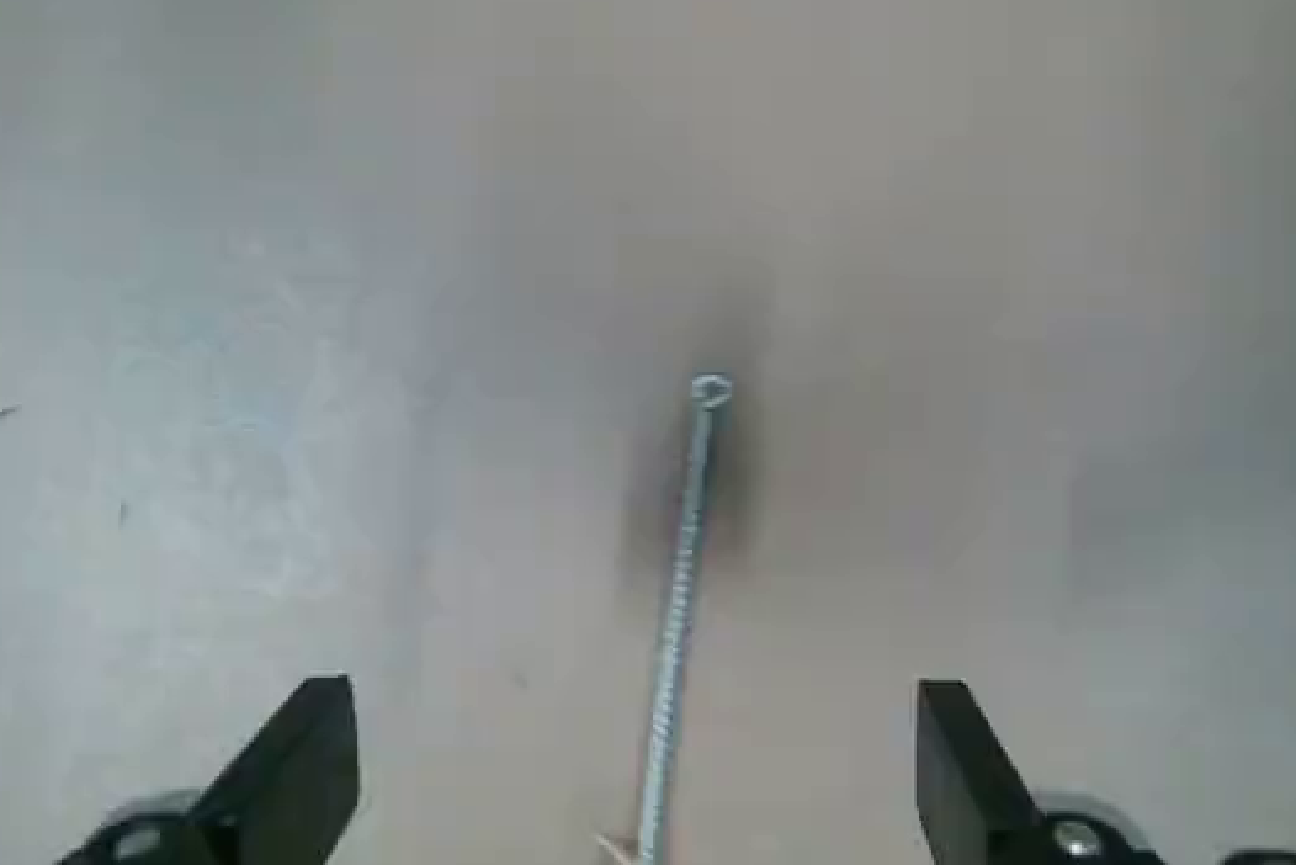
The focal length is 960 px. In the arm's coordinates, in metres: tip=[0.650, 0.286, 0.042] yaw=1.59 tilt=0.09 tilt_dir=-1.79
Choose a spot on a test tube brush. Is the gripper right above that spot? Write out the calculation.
Test tube brush: pixel (673, 602)
Where the gripper would land: (670, 607)
Offset right in the picture ≈ 0.000 m
Offset up in the picture ≈ 0.002 m
Picture right, in the arm's axes = (cos(yaw), sin(yaw)) = (cos(1.59), sin(1.59)) = (-0.019, 1.000)
Picture up, in the arm's axes = (-sin(yaw), cos(yaw)) = (-1.000, -0.019)
Move = offset right · picture right + offset up · picture up = 0.000 · (-0.019, 1.000) + 0.002 · (-1.000, -0.019) = (-0.002, 0.000) m
Goal = tip + move = (0.650, 0.286) + (-0.002, 0.000) = (0.648, 0.286) m
Distance to move = √((-0.002)² + 0.000²) = 0.002 m
Lined up (within 0.02 m)? 0.002 < 0.02, so yes
